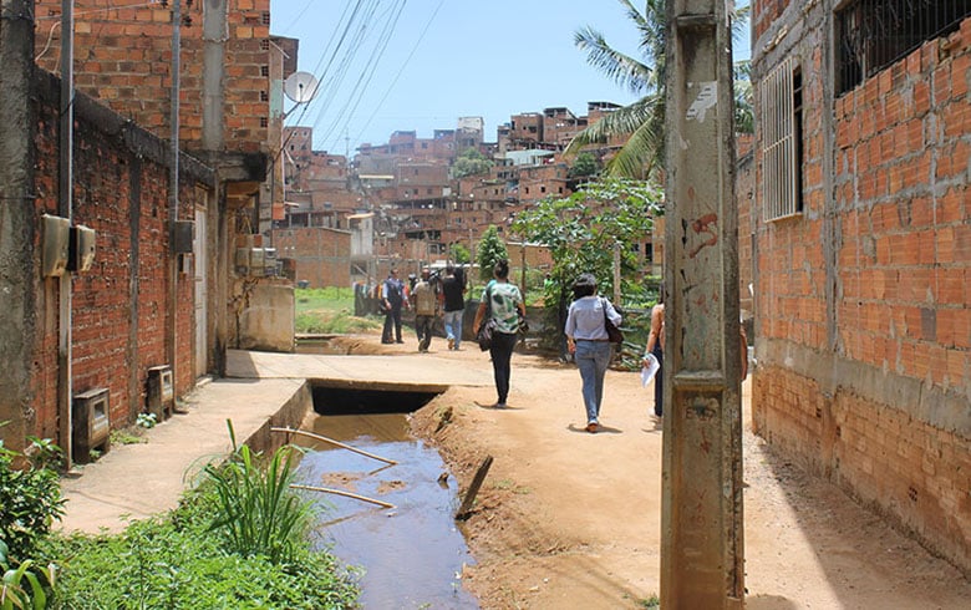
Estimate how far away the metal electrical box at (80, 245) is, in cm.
659.8
